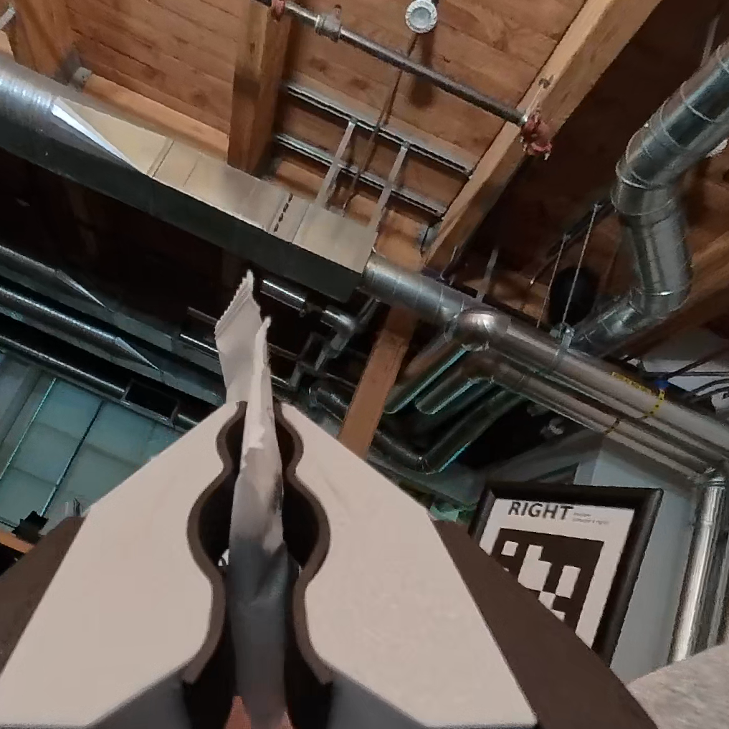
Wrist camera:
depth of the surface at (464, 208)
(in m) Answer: around 3.160 m
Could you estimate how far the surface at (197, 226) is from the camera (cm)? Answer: around 308.0 cm
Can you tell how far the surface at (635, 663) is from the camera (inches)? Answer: around 111.8 in
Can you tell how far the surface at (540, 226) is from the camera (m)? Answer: around 3.612 m
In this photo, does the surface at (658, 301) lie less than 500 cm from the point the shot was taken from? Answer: yes
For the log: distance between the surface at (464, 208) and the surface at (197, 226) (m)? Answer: around 1.352 m
